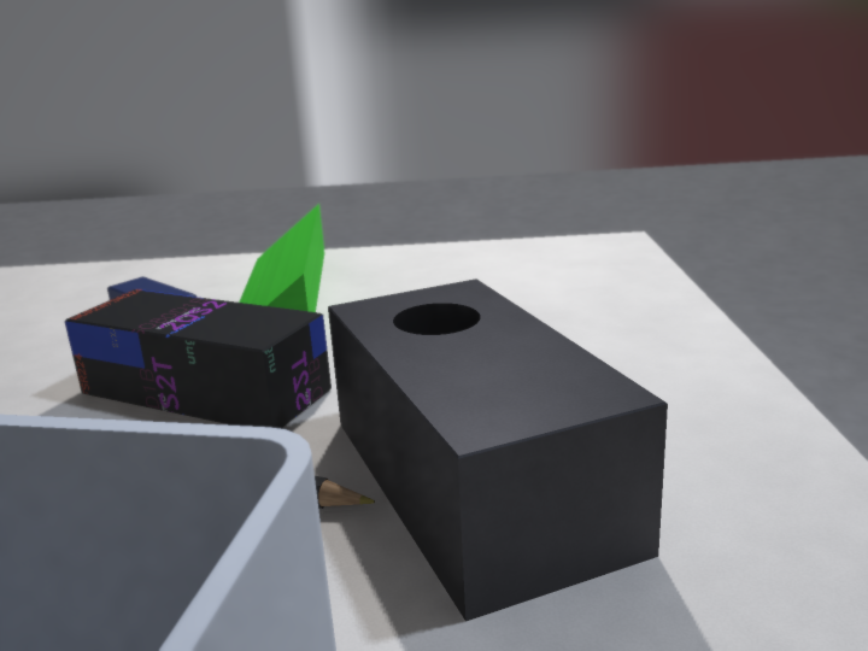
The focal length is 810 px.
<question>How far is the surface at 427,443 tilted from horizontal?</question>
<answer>90 deg</answer>
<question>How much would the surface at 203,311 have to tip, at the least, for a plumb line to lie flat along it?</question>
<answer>90 deg</answer>
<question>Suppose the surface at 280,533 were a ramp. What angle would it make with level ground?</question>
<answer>90 deg</answer>
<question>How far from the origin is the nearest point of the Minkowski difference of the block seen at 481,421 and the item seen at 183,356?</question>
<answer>0.02 metres</answer>
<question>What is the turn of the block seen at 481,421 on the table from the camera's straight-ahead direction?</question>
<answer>21 deg</answer>
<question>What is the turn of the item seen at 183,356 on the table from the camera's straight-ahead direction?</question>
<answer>63 deg</answer>
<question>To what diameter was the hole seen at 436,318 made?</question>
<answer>0.03 metres</answer>
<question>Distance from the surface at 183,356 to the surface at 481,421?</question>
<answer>0.15 metres</answer>
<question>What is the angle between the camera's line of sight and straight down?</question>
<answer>68 deg</answer>
